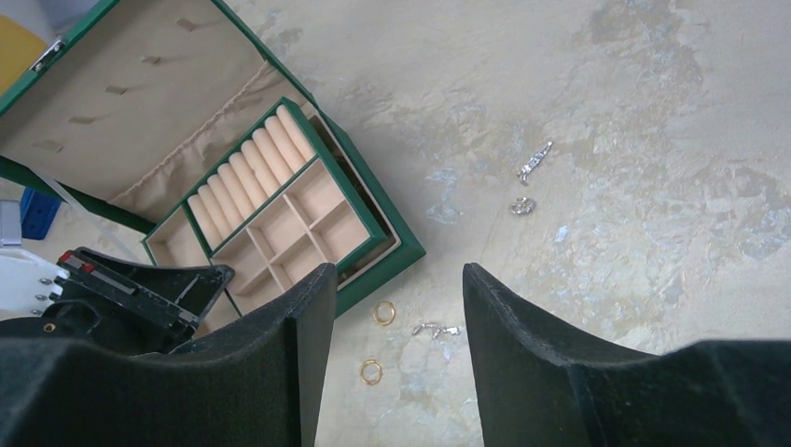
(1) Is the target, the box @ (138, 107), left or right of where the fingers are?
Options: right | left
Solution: left
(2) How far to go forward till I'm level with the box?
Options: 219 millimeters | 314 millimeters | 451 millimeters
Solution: 219 millimeters
